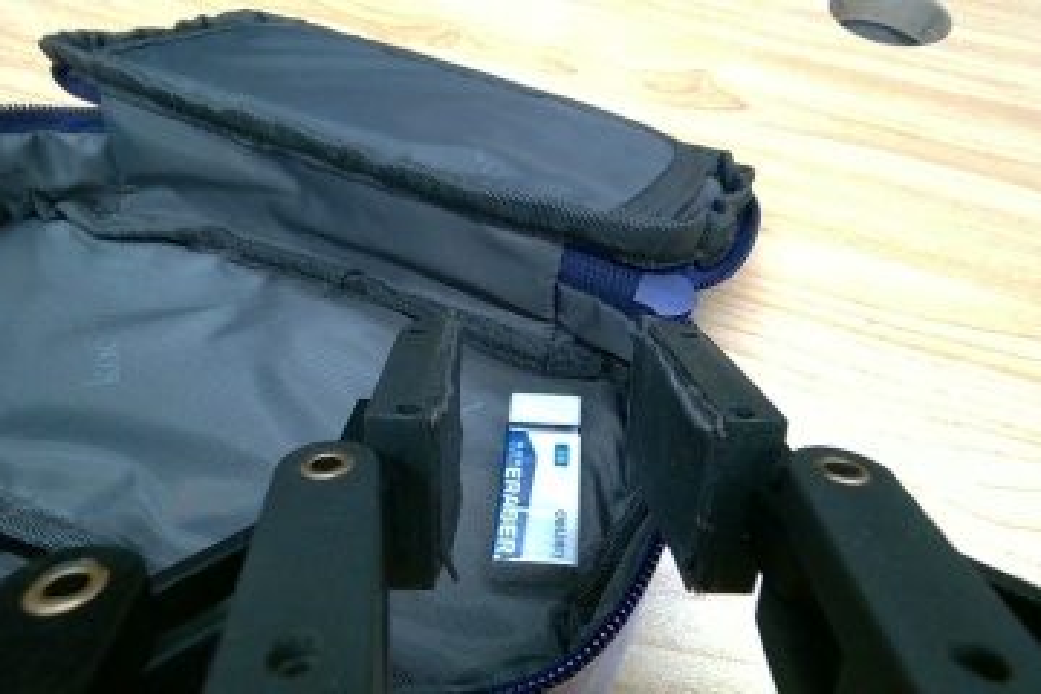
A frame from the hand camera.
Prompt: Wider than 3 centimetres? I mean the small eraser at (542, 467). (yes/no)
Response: No.

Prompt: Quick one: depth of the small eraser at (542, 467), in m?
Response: Its depth is about 0.142 metres.

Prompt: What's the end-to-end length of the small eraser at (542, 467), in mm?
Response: It's 43 millimetres long.

